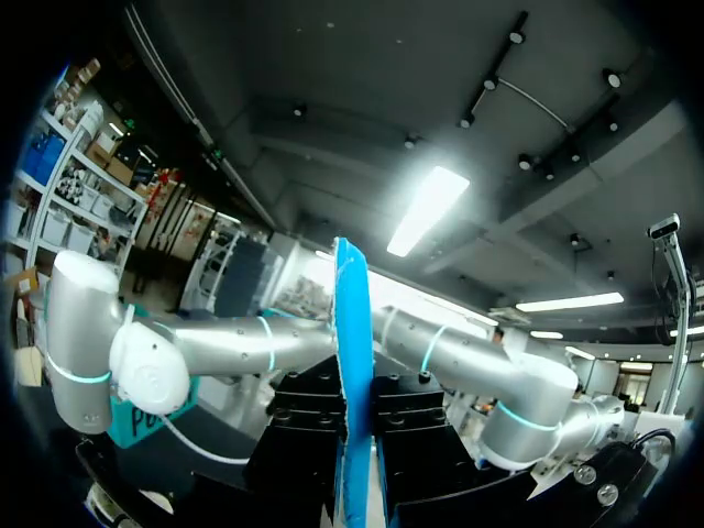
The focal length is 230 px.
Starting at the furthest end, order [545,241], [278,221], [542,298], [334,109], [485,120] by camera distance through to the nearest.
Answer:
[278,221] → [542,298] → [545,241] → [334,109] → [485,120]

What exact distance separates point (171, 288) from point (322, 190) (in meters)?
3.23

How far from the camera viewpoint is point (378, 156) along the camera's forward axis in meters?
2.38

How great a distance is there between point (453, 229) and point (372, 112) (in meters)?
1.86

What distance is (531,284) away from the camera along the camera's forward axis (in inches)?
122.29

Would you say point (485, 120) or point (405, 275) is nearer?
point (485, 120)

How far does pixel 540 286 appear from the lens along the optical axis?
3.02m

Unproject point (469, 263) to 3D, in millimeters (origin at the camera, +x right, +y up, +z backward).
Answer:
(1826, 114, -3559)

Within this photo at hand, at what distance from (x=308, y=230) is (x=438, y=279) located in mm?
2891

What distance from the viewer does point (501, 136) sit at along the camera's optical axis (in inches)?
56.48

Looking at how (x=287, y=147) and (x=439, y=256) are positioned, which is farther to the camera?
(x=439, y=256)

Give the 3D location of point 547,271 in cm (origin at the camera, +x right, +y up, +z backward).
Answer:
(276.7, -1.2, -259.7)

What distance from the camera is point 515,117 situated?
3.876 feet

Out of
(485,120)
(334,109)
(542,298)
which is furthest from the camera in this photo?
(542,298)

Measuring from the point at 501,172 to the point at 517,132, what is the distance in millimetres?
503

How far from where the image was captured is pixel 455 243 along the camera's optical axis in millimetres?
3025

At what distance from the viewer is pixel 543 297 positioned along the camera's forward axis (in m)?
3.10

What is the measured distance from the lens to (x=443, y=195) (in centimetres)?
191.7

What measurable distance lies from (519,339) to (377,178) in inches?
195.65

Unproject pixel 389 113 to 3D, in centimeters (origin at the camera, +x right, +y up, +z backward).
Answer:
(28.5, 144.3, -178.2)

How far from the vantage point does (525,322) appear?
425.0 centimetres

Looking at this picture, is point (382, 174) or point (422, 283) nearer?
point (382, 174)

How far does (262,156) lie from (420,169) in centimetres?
230.3
